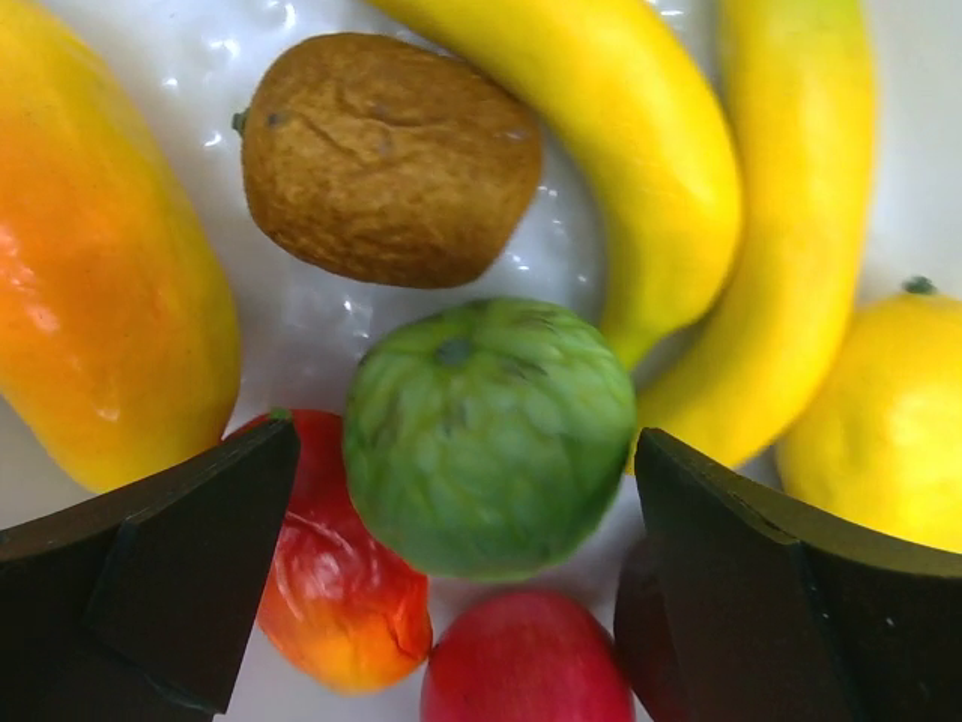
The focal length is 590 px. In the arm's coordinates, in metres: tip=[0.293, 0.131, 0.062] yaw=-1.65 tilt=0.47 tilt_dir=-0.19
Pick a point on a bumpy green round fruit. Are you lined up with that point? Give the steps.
Bumpy green round fruit: pixel (489, 436)
Spot straight below the gripper: (459, 442)
Error right in the picture ≈ 0.006 m
Error up in the picture ≈ 0.017 m
Picture right, in the arm's axes = (cos(yaw), sin(yaw)) = (cos(-1.65), sin(-1.65)) = (-0.079, -0.997)
Picture up, in the arm's axes = (-sin(yaw), cos(yaw)) = (0.997, -0.079)
Move = error right * picture right + error up * picture up = 0.006 * (-0.079, -0.997) + 0.017 * (0.997, -0.079) = (0.016, -0.007) m
Target = tip + move = (0.293, 0.131) + (0.016, -0.007) = (0.309, 0.124) m
Distance to move = sqrt(0.016^2 + (-0.007)^2) = 0.017 m
Lined up (within 0.02 m)? 0.017 < 0.02, so yes
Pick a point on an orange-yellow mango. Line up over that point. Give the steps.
Orange-yellow mango: pixel (105, 286)
Spot straight below the gripper: (459, 442)
Error right in the picture ≈ -0.074 m
Error up in the picture ≈ 0.043 m
Picture right, in the arm's axes = (cos(yaw), sin(yaw)) = (cos(-1.65), sin(-1.65)) = (-0.079, -0.997)
Picture up, in the arm's axes = (-sin(yaw), cos(yaw)) = (0.997, -0.079)
Move = error right * picture right + error up * picture up = -0.074 * (-0.079, -0.997) + 0.043 * (0.997, -0.079) = (0.049, 0.070) m
Target = tip + move = (0.293, 0.131) + (0.049, 0.070) = (0.342, 0.201) m
Distance to move = sqrt(0.049^2 + 0.070^2) = 0.085 m
Lined up before the move (within 0.02 m)? 0.085 >= 0.02, so no
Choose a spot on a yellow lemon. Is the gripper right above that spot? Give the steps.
Yellow lemon: pixel (887, 421)
Spot straight below the gripper: (459, 442)
Error right in the picture ≈ 0.111 m
Error up in the picture ≈ 0.003 m
Picture right, in the arm's axes = (cos(yaw), sin(yaw)) = (cos(-1.65), sin(-1.65)) = (-0.079, -0.997)
Picture up, in the arm's axes = (-sin(yaw), cos(yaw)) = (0.997, -0.079)
Move = error right * picture right + error up * picture up = 0.111 * (-0.079, -0.997) + 0.003 * (0.997, -0.079) = (-0.006, -0.111) m
Target = tip + move = (0.293, 0.131) + (-0.006, -0.111) = (0.287, 0.020) m
Distance to move = sqrt((-0.006)^2 + (-0.111)^2) = 0.111 m
Lined up (within 0.02 m)? 0.111 >= 0.02, so no
